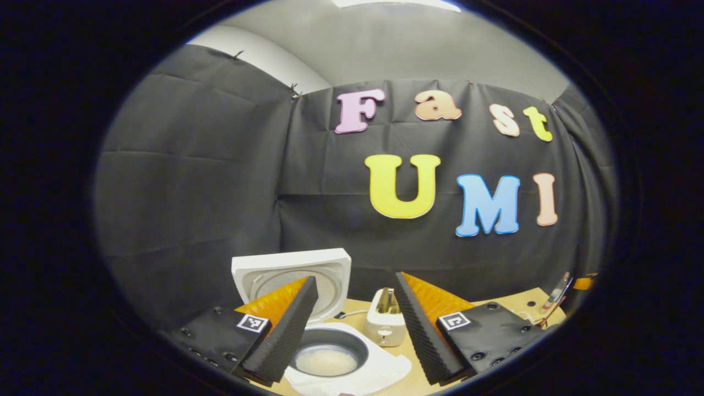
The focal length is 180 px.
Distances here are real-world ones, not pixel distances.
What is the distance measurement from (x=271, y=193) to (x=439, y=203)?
0.904 meters

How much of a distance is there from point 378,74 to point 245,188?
8.470 feet

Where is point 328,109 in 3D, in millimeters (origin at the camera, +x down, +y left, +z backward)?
(-686, 166, -1022)

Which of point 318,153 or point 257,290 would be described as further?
point 318,153

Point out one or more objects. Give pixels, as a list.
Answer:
- white rice cooker (379, 369)

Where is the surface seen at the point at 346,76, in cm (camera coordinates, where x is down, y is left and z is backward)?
(-222.8, 10.7, -213.7)

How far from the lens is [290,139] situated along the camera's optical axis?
105.9 cm

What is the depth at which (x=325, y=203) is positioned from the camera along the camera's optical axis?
924mm

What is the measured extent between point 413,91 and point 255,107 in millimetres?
970

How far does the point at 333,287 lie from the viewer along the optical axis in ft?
1.283

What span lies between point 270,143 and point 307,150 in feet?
0.773

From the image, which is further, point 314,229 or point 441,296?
point 314,229

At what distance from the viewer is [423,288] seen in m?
0.110

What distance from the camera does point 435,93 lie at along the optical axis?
788mm

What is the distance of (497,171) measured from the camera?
635 mm

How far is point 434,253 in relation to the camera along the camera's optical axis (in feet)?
2.430

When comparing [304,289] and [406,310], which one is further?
[304,289]

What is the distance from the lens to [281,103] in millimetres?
992
